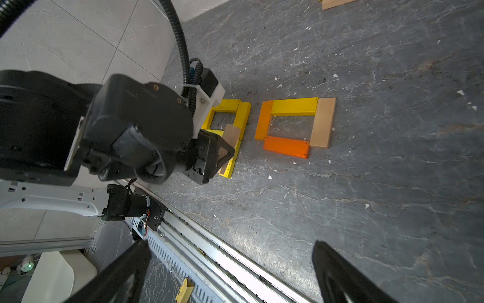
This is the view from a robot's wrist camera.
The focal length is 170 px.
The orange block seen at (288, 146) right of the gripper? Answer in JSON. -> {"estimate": true}
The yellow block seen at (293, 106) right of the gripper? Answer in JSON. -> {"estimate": true}
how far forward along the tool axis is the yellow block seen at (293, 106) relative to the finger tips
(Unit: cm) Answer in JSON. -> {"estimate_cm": 28.8}
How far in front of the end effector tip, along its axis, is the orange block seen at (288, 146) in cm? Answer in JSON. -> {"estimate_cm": 23.8}
